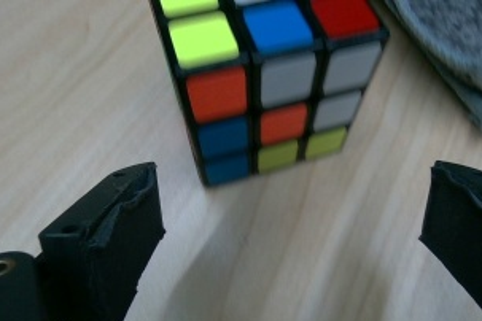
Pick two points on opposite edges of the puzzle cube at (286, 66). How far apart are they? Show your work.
Actual size ≈ 5.7 cm
Opposite edges: (177, 94), (383, 43)
Apparent size = √((383 − 177)² + (94 − 43)²) = 212 px
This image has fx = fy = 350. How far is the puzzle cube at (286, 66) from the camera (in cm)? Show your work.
Depth = focal length × actual size ÷ apparent size = 350 × 5.7 ÷ 212 = 9.4 cm
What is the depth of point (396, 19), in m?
0.17
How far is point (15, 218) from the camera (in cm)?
12.3
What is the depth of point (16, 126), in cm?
13.9
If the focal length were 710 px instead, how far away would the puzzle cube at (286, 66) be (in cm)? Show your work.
Depth = focal length × actual size ÷ apparent size = 710 × 5.7 ÷ 212 = 19.1 cm
